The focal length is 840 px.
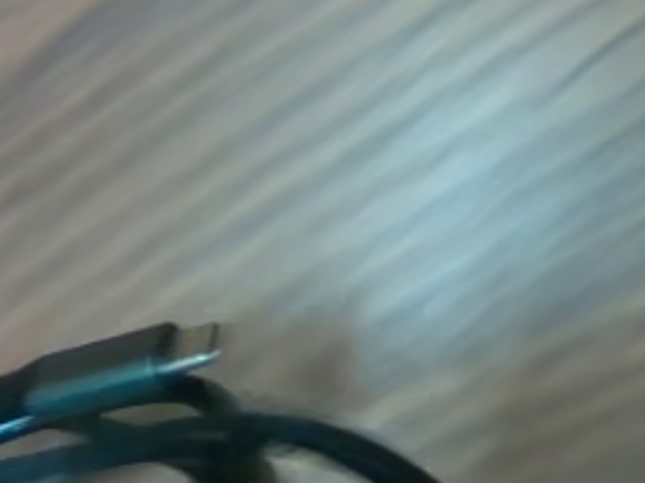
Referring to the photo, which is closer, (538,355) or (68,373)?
(538,355)

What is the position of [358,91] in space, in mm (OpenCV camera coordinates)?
(9, -35, 201)

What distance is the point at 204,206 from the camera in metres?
0.208

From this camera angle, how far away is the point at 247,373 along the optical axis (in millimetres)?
202

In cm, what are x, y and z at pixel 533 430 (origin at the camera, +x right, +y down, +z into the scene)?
(4.8, 4.3, 18.4)

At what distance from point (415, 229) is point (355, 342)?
0.097 feet

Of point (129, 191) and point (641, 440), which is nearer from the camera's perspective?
point (641, 440)

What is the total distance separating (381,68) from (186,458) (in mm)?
101

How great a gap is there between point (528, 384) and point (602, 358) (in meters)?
0.018

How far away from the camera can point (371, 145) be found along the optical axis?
19.9 centimetres

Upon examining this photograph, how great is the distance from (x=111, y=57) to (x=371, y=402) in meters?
0.104

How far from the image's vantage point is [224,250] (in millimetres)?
206

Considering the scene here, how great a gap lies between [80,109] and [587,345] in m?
0.133

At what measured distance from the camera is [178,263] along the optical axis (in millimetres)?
208

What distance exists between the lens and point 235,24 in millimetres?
210

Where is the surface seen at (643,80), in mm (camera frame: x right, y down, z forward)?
(74, -38, 184)

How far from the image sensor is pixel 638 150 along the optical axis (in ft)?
0.601

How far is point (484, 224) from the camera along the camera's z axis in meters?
0.191

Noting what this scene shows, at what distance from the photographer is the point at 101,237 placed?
8.41 inches

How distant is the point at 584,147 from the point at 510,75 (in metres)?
0.024

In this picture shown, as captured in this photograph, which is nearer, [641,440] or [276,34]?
[641,440]
